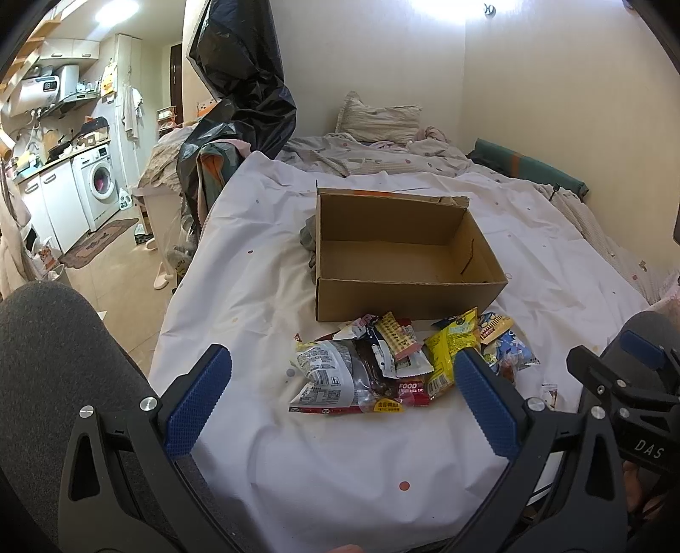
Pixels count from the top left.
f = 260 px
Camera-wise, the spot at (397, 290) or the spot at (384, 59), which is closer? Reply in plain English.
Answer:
The spot at (397, 290) is closer to the camera.
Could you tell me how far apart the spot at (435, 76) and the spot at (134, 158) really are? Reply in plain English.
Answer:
About 10.7 ft.
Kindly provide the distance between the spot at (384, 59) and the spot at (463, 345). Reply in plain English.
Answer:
About 6.4 ft apart.
